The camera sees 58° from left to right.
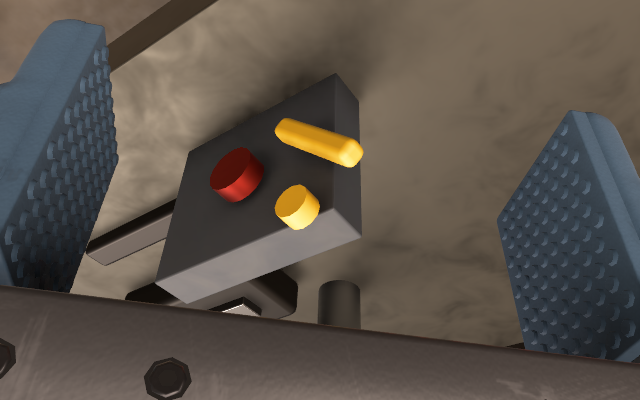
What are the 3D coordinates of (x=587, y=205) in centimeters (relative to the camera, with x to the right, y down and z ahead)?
(5.1, 0.1, 11.0)

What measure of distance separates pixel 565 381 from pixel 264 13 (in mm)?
444

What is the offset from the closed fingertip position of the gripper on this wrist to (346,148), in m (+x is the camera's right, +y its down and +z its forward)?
(0.016, -0.020, 0.258)

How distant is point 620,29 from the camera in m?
0.473

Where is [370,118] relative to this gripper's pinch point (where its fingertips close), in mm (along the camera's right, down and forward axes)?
(46, -63, 421)

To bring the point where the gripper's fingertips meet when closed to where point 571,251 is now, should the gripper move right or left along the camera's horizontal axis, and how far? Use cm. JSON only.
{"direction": "right", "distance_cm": 4.7}

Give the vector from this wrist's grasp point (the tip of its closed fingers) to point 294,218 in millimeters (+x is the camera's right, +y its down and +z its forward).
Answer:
(-20, 27, 268)

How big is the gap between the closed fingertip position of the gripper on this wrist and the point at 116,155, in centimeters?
4.9

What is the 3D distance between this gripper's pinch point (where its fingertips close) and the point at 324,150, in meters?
0.274

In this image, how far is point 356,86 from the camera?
0.524 metres

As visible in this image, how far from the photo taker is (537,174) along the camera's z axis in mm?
132

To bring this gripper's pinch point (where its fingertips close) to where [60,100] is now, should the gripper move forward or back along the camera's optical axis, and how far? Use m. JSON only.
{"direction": "back", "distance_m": 0.036}

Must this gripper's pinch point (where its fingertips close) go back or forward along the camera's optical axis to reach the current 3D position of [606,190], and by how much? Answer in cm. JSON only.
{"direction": "back", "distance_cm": 2.4}

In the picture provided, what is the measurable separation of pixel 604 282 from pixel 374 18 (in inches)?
15.93

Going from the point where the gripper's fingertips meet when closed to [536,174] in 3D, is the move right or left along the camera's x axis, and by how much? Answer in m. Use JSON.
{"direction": "right", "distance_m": 0.047}

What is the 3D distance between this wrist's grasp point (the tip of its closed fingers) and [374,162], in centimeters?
46.8

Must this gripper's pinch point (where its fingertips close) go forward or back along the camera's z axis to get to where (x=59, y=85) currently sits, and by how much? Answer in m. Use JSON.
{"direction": "back", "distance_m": 0.033}

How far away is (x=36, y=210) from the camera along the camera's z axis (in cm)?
8.8

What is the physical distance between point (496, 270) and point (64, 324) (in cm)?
71.6

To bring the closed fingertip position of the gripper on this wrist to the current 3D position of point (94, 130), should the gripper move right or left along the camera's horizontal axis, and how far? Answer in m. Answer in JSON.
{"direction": "left", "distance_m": 0.046}
